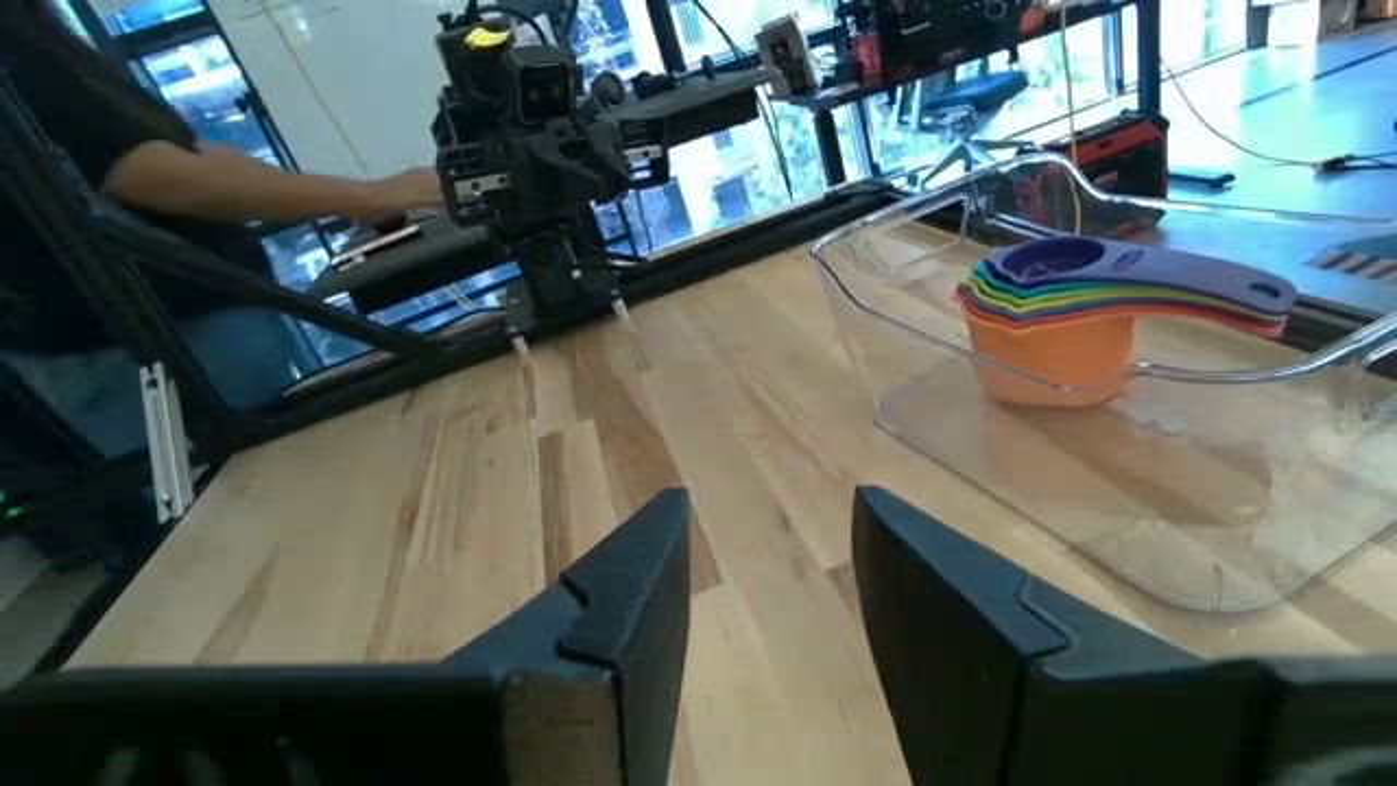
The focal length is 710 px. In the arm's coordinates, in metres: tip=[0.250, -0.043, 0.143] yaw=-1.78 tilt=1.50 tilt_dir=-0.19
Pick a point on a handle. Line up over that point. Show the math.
Handle: pixel (1059, 260)
Where the gripper would land: below the picture
Offset right in the picture ≈ 0.154 m
Offset up in the picture ≈ 0.267 m
Picture right, in the arm's axes = (cos(yaw), sin(yaw)) = (cos(-1.78), sin(-1.78)) = (-0.208, -0.978)
Picture up, in the arm's axes = (-sin(yaw), cos(yaw)) = (0.978, -0.208)
Move = offset right × picture right + offset up × picture up = 0.154 × (-0.208, -0.978) + 0.267 × (0.978, -0.208) = (0.229, -0.206) m
New position = tip + move = (0.250, -0.043) + (0.229, -0.206) = (0.479, -0.249) m
Distance to move = √(0.229² + (-0.206)²) = 0.308 m
Lined up before moving (within 0.02 m)? 0.308 ≥ 0.02, so no
